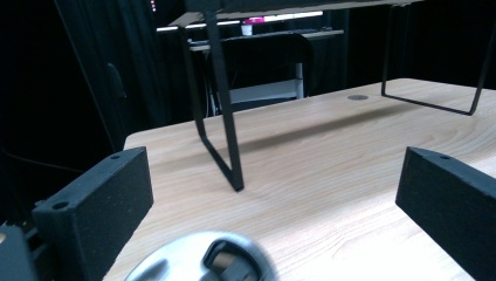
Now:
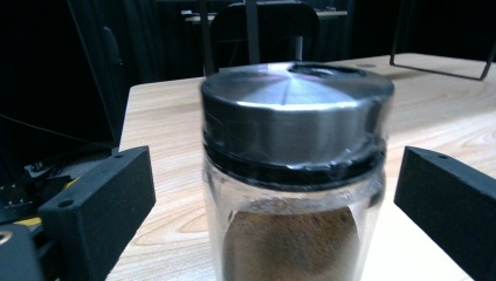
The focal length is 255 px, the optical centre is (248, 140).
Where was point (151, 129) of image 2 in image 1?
hidden
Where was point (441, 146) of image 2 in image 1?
hidden
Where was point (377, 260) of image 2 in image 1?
out of view
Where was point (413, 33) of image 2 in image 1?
[410, 50]
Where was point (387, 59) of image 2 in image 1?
[379, 87]
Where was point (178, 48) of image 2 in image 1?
[180, 75]
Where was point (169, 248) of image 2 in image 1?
out of view
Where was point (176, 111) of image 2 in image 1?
[165, 169]
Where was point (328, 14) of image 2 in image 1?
[324, 34]
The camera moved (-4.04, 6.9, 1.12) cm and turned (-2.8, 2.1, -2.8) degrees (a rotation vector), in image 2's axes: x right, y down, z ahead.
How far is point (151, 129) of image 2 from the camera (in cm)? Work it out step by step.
In image 1: hidden, so can't triangulate
Estimated depth ~ 36.2 cm
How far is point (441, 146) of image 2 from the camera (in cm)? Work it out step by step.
In image 1: hidden, so can't triangulate
Estimated depth ~ 29.5 cm
